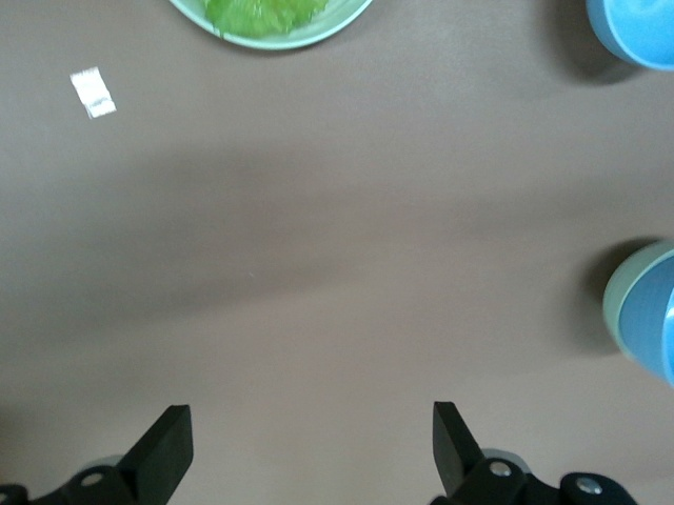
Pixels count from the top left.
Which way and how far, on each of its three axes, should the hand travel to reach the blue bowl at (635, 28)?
Looks like 24.3 centimeters to the right, 22.8 centimeters up and 17.7 centimeters forward.
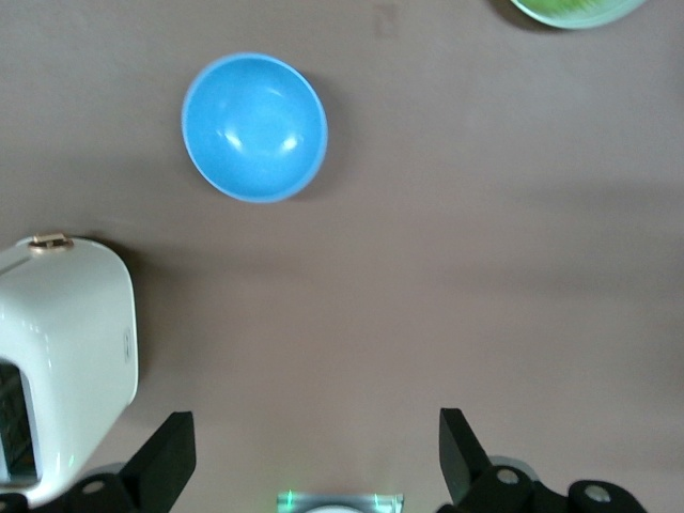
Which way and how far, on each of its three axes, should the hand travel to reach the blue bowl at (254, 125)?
Looks like 8.5 centimeters to the left, 18.0 centimeters up and 28.5 centimeters forward.
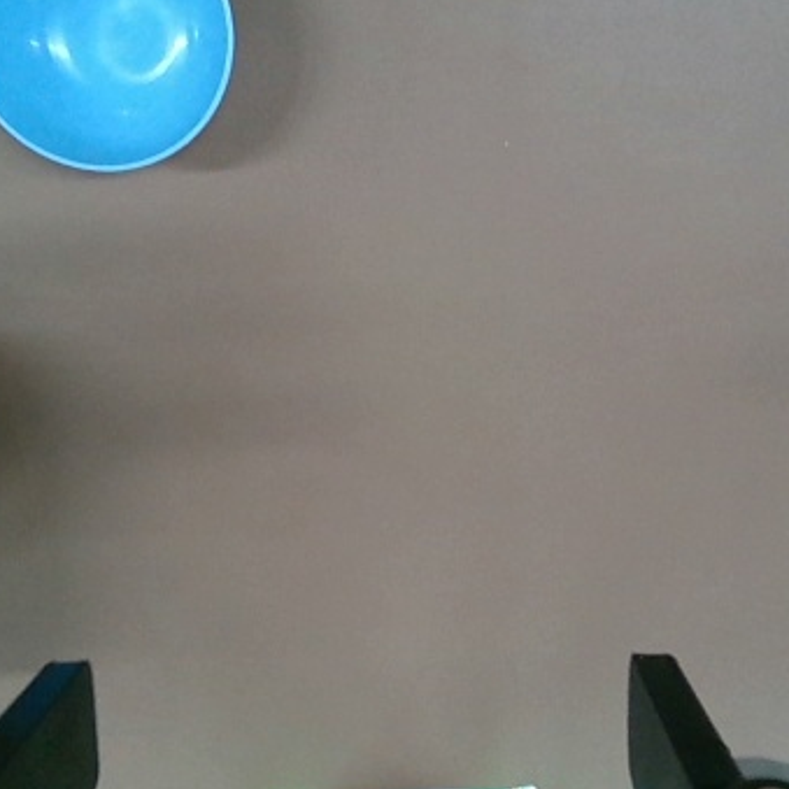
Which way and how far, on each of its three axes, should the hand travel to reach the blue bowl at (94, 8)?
Looks like 16.6 centimeters to the left, 20.7 centimeters up and 33.2 centimeters forward.
